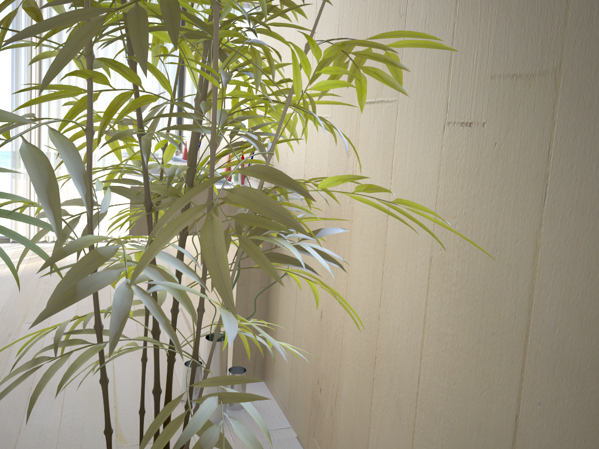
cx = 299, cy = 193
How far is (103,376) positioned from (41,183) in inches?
16.3

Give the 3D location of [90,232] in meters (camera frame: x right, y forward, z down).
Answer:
(-0.27, 0.68, 0.05)

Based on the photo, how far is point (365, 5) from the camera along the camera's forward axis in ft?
4.39

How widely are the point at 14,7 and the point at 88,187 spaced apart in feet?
13.2

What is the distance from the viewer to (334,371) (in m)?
1.46

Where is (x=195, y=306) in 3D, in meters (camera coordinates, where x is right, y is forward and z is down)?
(-0.57, 2.82, 0.62)

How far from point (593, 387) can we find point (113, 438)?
1454 millimetres

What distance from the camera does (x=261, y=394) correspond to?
197 centimetres

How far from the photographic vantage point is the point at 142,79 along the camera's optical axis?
410cm

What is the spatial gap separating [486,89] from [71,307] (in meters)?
2.52

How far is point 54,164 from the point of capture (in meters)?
4.00

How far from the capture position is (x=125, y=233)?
4262mm

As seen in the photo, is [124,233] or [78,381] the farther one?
[124,233]

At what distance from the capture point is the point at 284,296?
1.87 metres

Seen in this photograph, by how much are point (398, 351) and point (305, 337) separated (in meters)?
0.56

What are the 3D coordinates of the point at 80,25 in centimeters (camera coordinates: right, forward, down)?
(-31, 72, -24)

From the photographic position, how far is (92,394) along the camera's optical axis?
1886 mm

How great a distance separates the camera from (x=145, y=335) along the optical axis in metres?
0.86

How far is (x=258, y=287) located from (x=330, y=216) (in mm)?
635

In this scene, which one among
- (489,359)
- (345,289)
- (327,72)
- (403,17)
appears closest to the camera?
(327,72)

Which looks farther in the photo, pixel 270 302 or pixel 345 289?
pixel 270 302

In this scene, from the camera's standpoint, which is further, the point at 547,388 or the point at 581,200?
the point at 547,388

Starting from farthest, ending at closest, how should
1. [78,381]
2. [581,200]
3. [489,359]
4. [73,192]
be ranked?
[73,192], [78,381], [489,359], [581,200]
